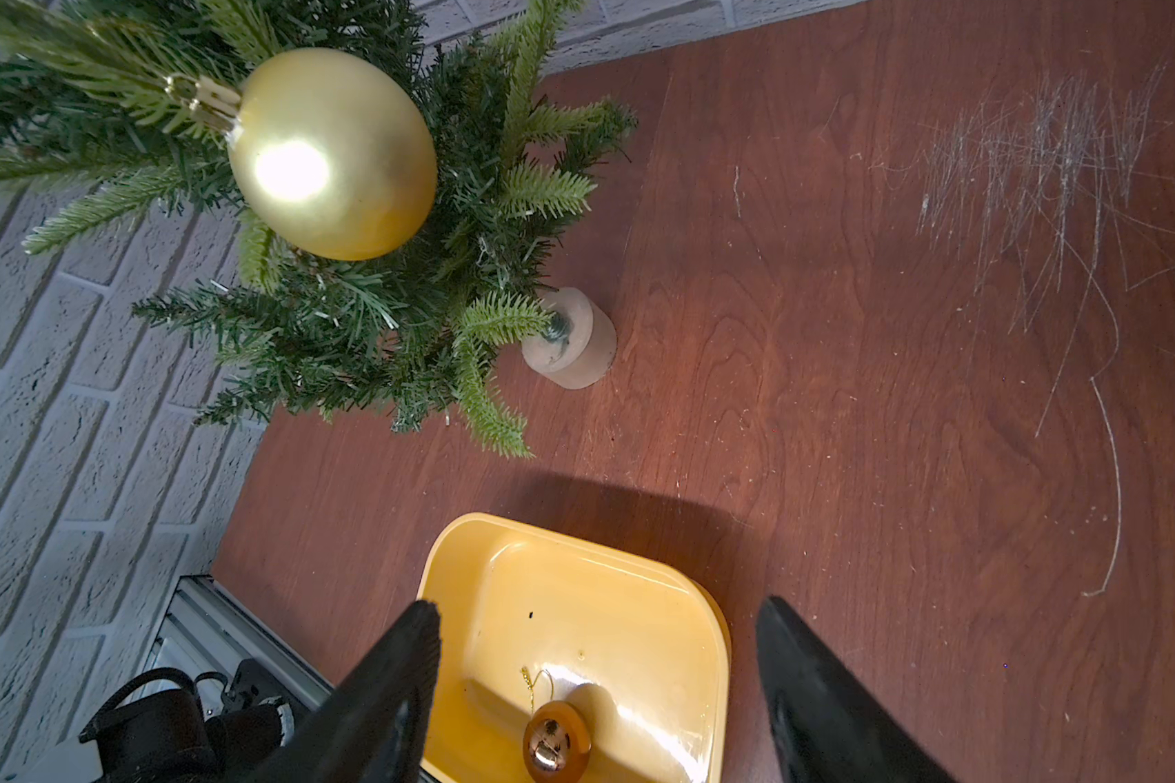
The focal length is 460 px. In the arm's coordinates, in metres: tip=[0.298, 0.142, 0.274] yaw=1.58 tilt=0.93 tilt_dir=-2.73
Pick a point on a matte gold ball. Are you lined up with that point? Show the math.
Matte gold ball: pixel (334, 161)
Spot straight below the gripper: (782, 578)
Error right in the image ~ -0.064 m
Error up in the image ~ 0.107 m
Image right, in the arm's axes = (cos(yaw), sin(yaw)) = (cos(1.58), sin(1.58)) = (-0.009, 1.000)
Image up, in the arm's axes = (-sin(yaw), cos(yaw)) = (-1.000, -0.009)
Move = error right * image right + error up * image up = -0.064 * (-0.009, 1.000) + 0.107 * (-1.000, -0.009) = (-0.106, -0.065) m
New position = tip + move = (0.298, 0.142) + (-0.106, -0.065) = (0.192, 0.077) m
Length of the move = sqrt((-0.106)**2 + (-0.065)**2) = 0.124 m
Lined up (within 0.02 m)? 0.124 >= 0.02, so no
